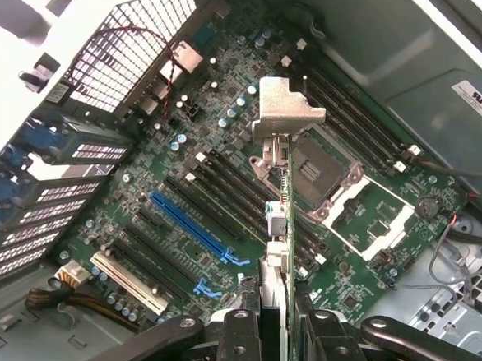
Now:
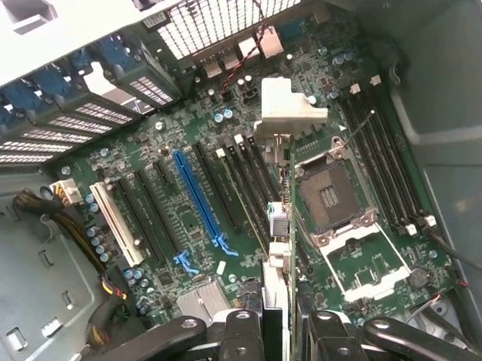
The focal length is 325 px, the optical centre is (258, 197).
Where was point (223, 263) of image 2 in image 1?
[241, 275]
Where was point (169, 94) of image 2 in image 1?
[118, 146]
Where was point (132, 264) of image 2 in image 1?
[158, 312]
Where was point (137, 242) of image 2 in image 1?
[155, 290]
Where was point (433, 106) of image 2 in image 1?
[362, 44]
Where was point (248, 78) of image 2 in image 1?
[185, 98]
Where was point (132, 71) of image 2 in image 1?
[66, 145]
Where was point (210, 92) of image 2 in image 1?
[157, 126]
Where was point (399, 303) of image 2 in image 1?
[421, 239]
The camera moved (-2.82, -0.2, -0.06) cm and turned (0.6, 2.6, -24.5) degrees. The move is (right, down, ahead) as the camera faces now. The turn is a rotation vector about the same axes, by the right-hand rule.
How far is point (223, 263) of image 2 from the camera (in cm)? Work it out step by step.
In image 1: (241, 275)
Lens distortion: small
With the camera's turn undone = (241, 275) rotated by (-0.6, -2.6, 24.5) degrees = (195, 262)
Shift in x = 195 - 223 = -28 px
Pixels from centre = 195 - 258 = -63 px
Depth = (focal length × move right - pixels from centre × move ahead) / shift = (325 × (-2.82) - (-63) × (-0.06)) / (-28) = (-916.5 - 3.78) / (-28) = -920.28 / (-28) = 32.9 cm
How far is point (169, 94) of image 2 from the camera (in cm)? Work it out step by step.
In image 1: (118, 146)
Lens distortion: small
With the camera's turn undone = (118, 146) rotated by (-0.6, -2.6, 24.5) degrees = (135, 91)
Shift in x = 135 - 169 = -34 px
Pixels from centre = 135 - 258 = -123 px
Depth = (focal length × move right - pixels from centre × move ahead) / shift = (325 × (-2.82) - (-123) × (-0.06)) / (-34) = (-916.5 - 7.38) / (-34) = -923.88 / (-34) = 27.2 cm
